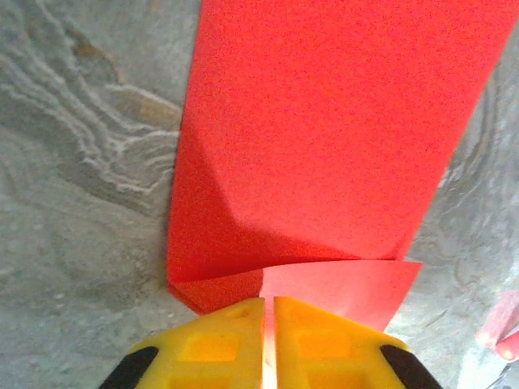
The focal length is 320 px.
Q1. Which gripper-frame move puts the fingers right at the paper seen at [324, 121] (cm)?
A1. 1.4 cm to the right, 5.3 cm up, 1.3 cm forward

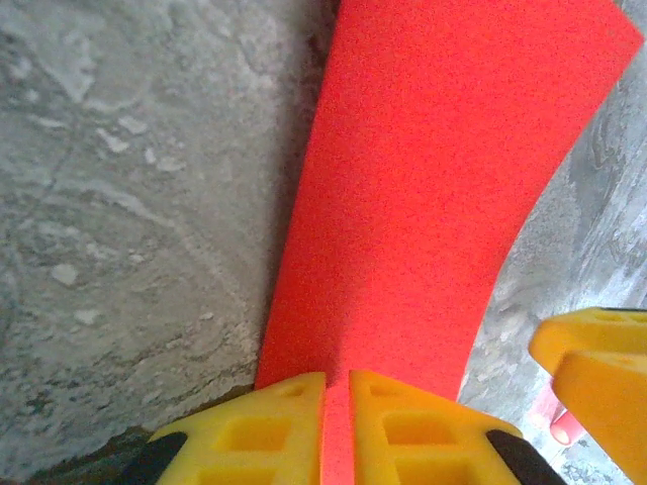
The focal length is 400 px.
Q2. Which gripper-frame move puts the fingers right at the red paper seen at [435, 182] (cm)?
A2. 2.2 cm to the right, 4.6 cm up, 1.7 cm forward

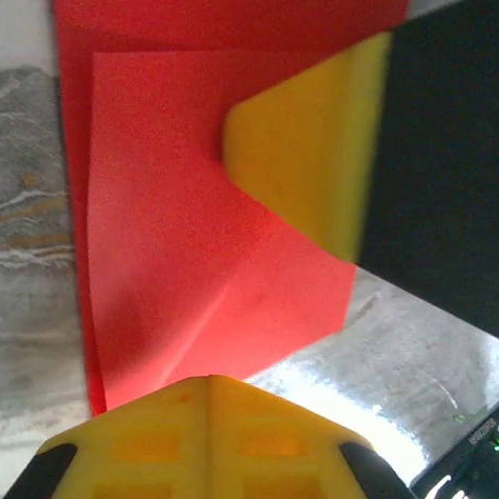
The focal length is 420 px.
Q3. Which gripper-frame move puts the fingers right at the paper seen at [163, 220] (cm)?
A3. 1.0 cm to the left, 3.5 cm up, 1.8 cm forward

